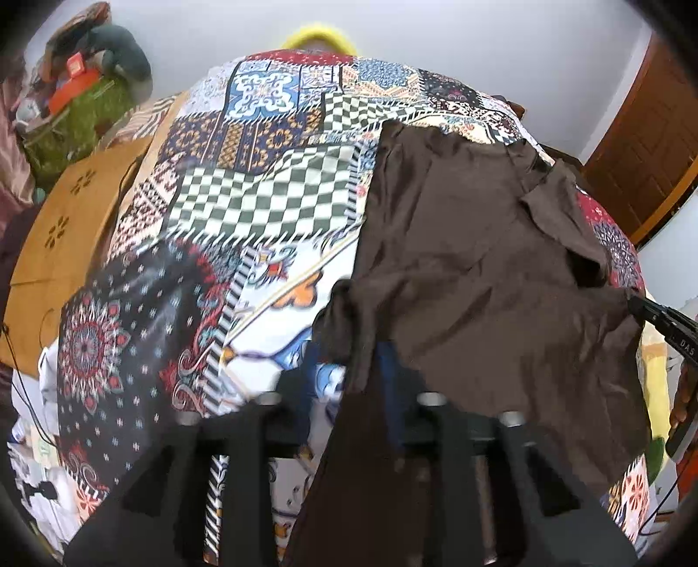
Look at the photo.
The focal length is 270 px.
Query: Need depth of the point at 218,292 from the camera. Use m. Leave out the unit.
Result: 0.189
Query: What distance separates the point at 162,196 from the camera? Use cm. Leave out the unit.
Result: 27.7
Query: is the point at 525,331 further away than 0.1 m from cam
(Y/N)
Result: Y.
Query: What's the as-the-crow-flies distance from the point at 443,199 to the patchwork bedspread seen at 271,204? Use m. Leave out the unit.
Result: 0.155
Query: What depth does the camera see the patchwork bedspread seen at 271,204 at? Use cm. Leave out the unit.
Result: 23.9
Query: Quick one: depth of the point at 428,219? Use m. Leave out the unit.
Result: 0.192
